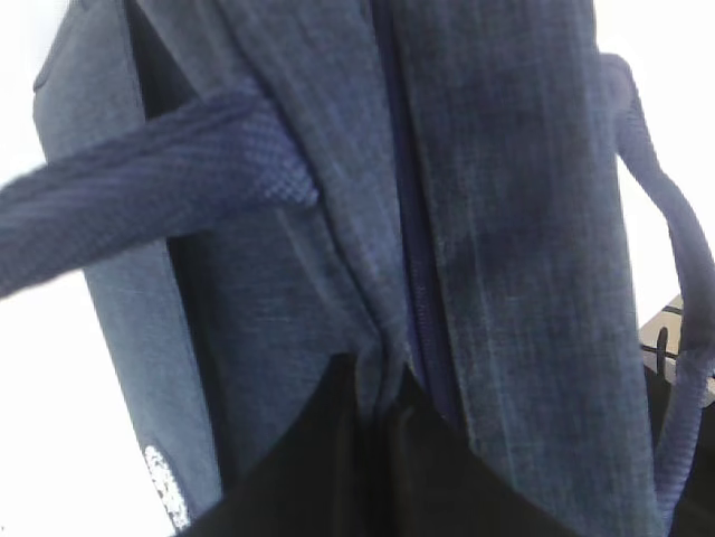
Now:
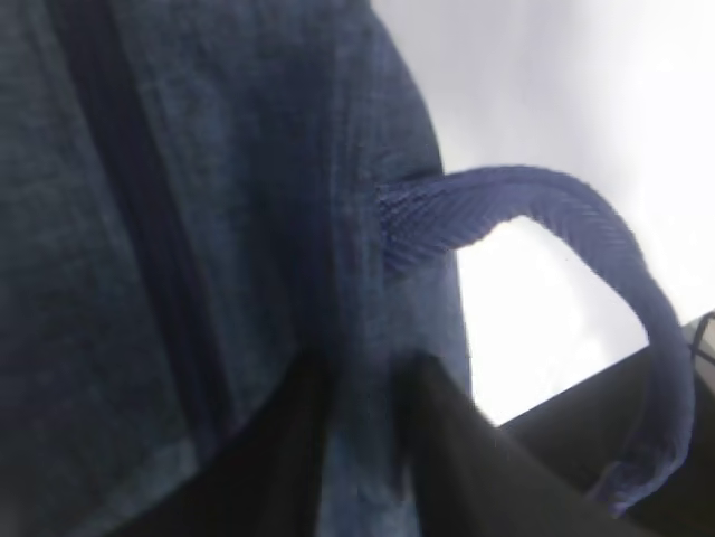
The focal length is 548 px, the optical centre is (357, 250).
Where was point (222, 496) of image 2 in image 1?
on the gripper
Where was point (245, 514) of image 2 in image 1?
on the gripper
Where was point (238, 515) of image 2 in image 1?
on the gripper
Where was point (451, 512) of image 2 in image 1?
on the gripper
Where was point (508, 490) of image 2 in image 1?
on the gripper
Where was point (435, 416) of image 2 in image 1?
on the gripper
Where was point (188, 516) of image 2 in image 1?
on the gripper
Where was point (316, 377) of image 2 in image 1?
on the gripper
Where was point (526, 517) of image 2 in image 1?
on the gripper
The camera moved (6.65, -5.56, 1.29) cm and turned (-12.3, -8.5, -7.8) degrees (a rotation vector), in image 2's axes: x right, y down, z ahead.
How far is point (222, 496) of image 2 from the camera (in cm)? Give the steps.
Match in image 1: it moves with the camera, so can't triangulate
Estimated depth ≈ 6.9 cm
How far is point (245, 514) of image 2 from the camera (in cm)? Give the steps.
Match in image 1: it moves with the camera, so can't triangulate
Estimated depth ≈ 6.5 cm
